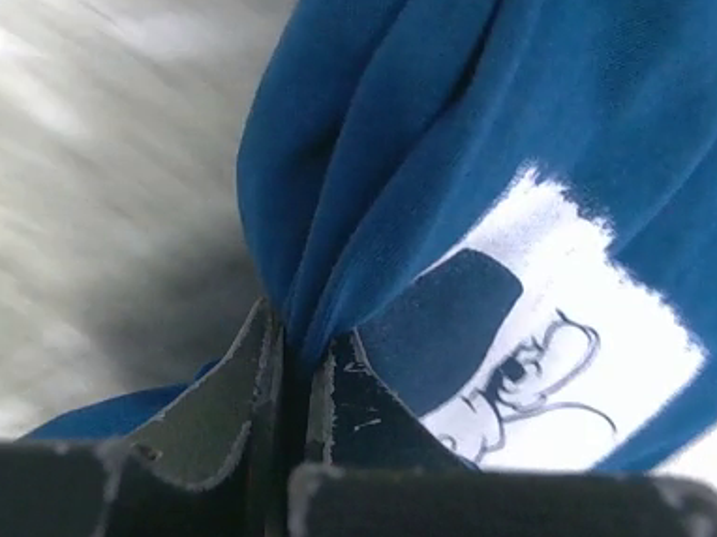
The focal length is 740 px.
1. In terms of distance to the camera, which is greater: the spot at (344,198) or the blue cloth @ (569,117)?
blue cloth @ (569,117)
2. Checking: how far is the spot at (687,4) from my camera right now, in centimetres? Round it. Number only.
16
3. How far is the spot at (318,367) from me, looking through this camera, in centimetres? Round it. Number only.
11
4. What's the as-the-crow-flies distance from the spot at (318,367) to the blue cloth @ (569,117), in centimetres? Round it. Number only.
10
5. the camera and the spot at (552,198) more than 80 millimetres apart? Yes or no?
yes
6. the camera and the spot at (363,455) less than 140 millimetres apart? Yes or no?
yes
